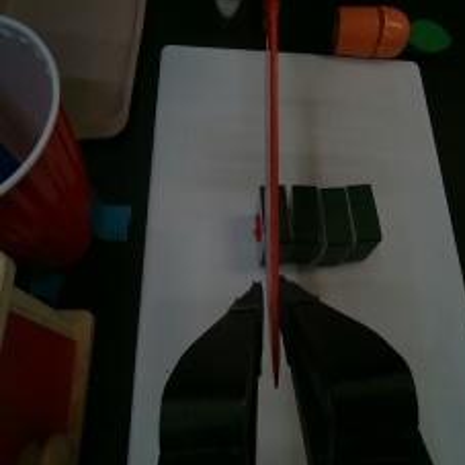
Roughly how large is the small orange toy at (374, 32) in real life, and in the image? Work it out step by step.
Actual span ≈ 7.6 cm
Edges: (334, 32), (408, 32)
Span in pixels = 408 - 334 = 74 px
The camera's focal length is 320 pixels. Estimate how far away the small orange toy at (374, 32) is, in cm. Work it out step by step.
Depth = focal length * actual span / span in pixels = 320 * 7.6 / 74 = 32.9 cm
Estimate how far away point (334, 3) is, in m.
0.368
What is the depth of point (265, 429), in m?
0.214
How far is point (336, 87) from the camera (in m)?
0.318
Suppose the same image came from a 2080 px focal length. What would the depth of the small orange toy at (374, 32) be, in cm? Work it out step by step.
Depth = focal length * actual span / span in pixels = 2080 * 7.6 / 74 = 213.6 cm
